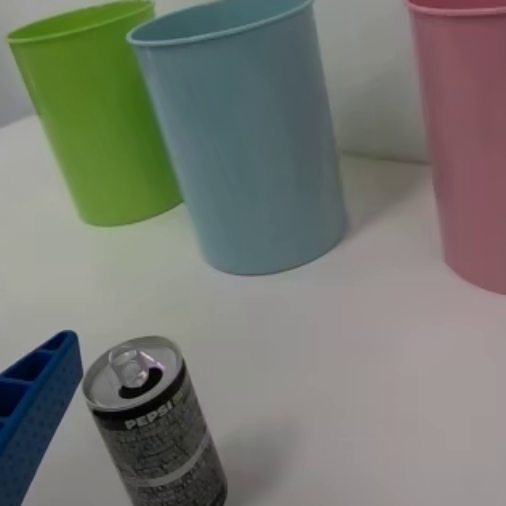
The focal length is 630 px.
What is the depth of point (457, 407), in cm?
39.6
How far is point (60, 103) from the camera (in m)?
0.653
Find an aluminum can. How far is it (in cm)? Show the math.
Location: (157, 441)
Edge pixels: (111, 458), (205, 420)
Apparent size = sqrt((205 - 111)^2 + (458 - 420)^2) = 101 px
Real size: about 5.1 cm
Depth = focal length * real size / apparent size = 630 * 5.1 / 101 = 31.8 cm
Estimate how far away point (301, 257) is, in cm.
57.3
